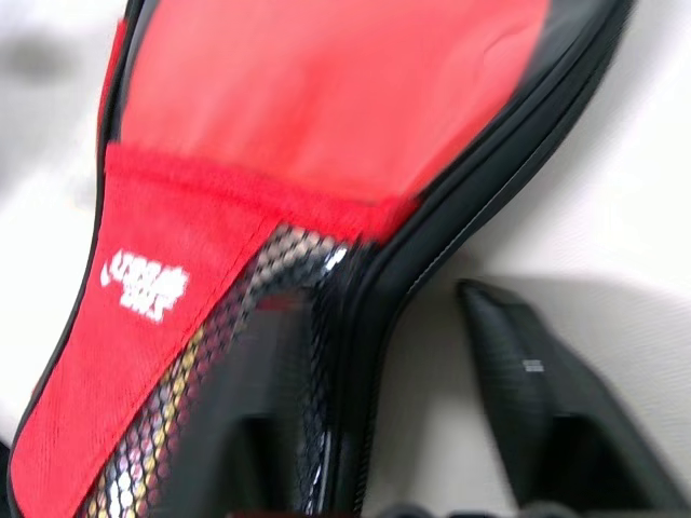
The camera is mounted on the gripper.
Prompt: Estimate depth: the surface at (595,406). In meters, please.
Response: 0.064 m

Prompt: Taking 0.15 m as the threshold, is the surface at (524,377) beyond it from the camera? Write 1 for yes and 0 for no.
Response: 0

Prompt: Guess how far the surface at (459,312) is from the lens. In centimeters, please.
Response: 9.9 cm

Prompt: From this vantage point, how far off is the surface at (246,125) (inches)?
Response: 4.3 in

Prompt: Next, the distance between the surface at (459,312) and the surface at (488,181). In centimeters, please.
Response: 3.3 cm

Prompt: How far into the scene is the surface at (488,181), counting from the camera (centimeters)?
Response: 8.2 cm

